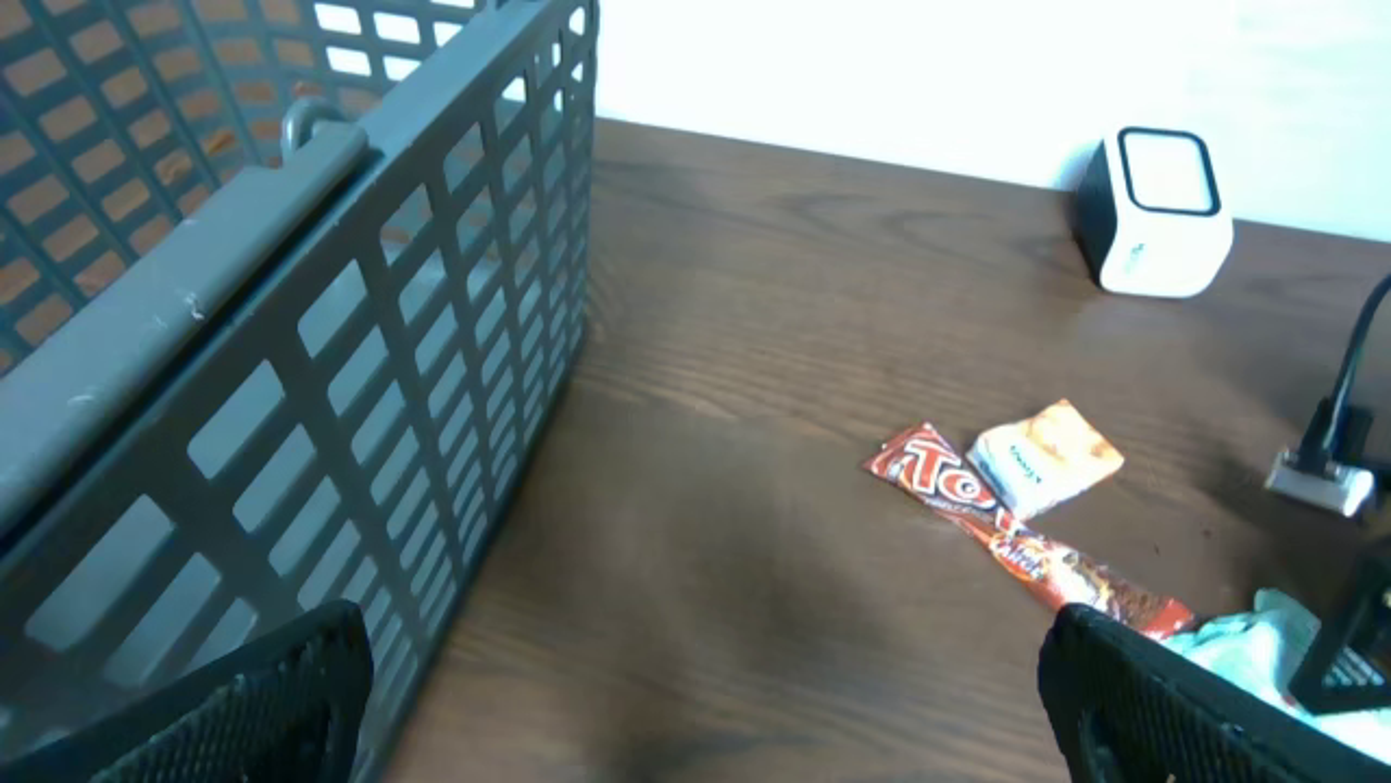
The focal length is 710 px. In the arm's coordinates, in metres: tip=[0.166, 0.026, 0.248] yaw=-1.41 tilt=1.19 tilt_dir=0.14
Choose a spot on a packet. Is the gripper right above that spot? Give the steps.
Packet: pixel (916, 464)
Where the gripper would land: below the image
Gap right in the image ≈ 0.142 m
Gap up in the image ≈ 0.207 m
Image right, in the arm's axes = (cos(yaw), sin(yaw)) = (cos(-1.41), sin(-1.41)) = (0.160, -0.987)
Image up, in the arm's axes = (-sin(yaw), cos(yaw)) = (0.987, 0.160)
Move = gap right * image right + gap up * image up = 0.142 * (0.160, -0.987) + 0.207 * (0.987, 0.160) = (0.227, -0.107) m
Goal = tip + move = (0.166, 0.026) + (0.227, -0.107) = (0.393, -0.081) m
Distance to move = sqrt(0.227^2 + (-0.107)^2) = 0.251 m
Lined up (within 0.02 m)? 0.251 >= 0.02, so no
